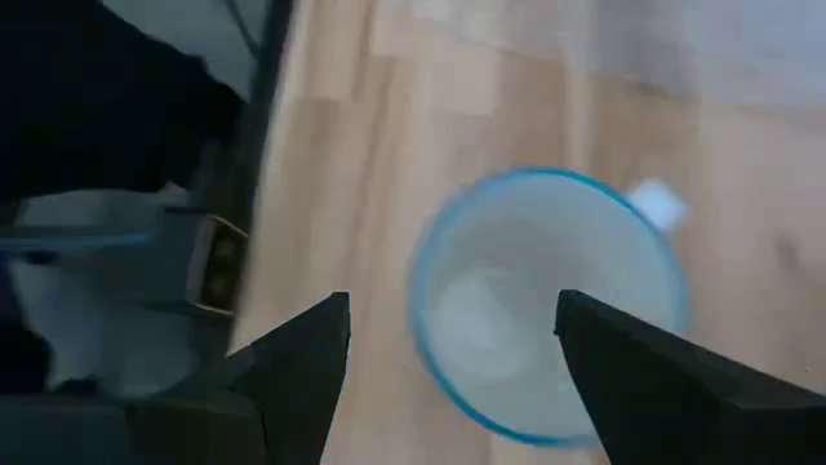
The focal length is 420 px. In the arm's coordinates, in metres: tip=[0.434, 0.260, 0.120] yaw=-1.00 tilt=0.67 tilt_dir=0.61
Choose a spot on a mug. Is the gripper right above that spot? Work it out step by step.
Mug: at (485, 308)
Going straight down, the gripper lands at: (441, 337)
Offset right in the picture ≈ 0.024 m
Offset up in the picture ≈ 0.015 m
Picture right, in the arm's axes = (cos(yaw), sin(yaw)) = (cos(-1.00), sin(-1.00)) = (0.540, -0.841)
Picture up, in the arm's axes = (-sin(yaw), cos(yaw)) = (0.841, 0.540)
Move = offset right · picture right + offset up · picture up = 0.024 · (0.540, -0.841) + 0.015 · (0.841, 0.540) = (0.026, -0.012) m
Goal = tip + move = (0.434, 0.260) + (0.026, -0.012) = (0.460, 0.248) m
Length of the move = √(0.026² + (-0.012)²) = 0.029 m
Lined up (within 0.02 m)? 0.029 ≥ 0.02, so no
